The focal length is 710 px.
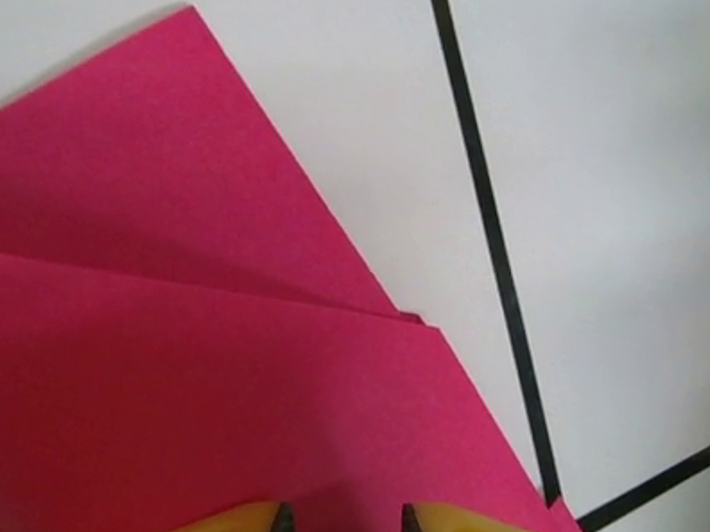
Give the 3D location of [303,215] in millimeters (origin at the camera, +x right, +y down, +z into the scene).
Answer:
(-7, -7, 102)

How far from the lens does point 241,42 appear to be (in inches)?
3.97

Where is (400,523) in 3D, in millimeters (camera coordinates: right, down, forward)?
(7, 37, 101)

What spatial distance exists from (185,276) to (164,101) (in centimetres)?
2.3

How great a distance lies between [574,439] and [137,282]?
81 millimetres

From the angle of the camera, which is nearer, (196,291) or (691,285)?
(196,291)

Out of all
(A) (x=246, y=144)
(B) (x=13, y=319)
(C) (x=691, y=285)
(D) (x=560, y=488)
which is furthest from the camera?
(C) (x=691, y=285)

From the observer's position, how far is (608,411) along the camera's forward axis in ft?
0.426

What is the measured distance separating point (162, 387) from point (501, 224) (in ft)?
0.210

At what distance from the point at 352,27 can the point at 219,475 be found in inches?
2.74

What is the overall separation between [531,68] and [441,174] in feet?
0.100

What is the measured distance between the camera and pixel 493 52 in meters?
0.126

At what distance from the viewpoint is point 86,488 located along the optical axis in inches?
3.20

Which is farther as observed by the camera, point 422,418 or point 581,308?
point 581,308

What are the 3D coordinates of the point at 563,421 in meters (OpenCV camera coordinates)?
(0.036, 0.027, 0.124)

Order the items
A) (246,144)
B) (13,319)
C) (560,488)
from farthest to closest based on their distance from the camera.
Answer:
(560,488), (246,144), (13,319)

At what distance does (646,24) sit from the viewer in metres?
0.148

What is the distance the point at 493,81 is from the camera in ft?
0.410

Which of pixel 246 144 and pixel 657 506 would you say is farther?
pixel 657 506

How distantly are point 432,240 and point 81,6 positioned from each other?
61 millimetres

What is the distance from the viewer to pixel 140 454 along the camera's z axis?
0.085m

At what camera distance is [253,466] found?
3.60 inches

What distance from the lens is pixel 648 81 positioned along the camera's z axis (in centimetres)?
14.7
